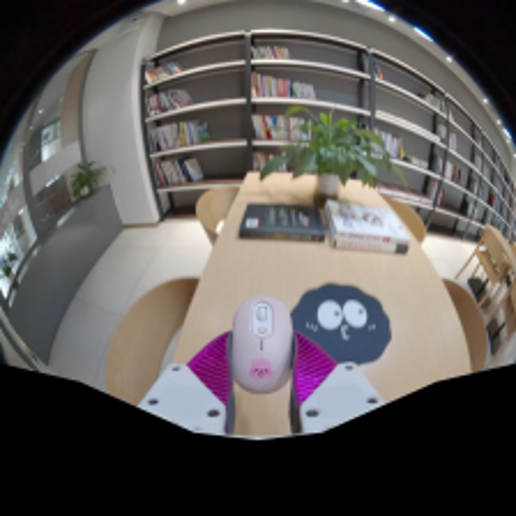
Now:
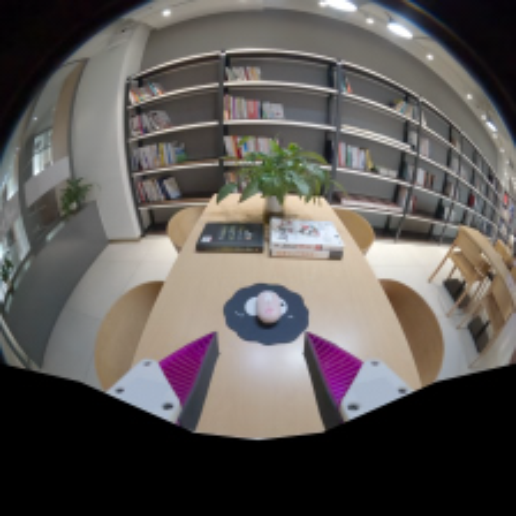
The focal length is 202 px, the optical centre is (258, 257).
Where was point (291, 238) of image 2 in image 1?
[356, 226]
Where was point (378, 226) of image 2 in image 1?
hidden
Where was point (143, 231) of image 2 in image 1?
[162, 215]
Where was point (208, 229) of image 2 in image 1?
[250, 211]
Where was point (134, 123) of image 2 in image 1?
[151, 102]
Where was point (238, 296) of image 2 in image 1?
[306, 300]
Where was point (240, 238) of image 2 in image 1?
[295, 223]
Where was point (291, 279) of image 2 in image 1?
[363, 278]
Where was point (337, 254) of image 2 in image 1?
[403, 248]
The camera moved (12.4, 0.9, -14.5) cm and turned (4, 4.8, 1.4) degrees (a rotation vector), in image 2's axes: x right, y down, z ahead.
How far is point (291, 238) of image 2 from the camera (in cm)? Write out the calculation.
In image 1: (356, 226)
Lens distortion: too large to triangulate
Depth ≈ 71.0 cm
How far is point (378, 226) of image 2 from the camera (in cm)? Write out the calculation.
In image 1: hidden, so can't triangulate
Depth ≈ 253.2 cm
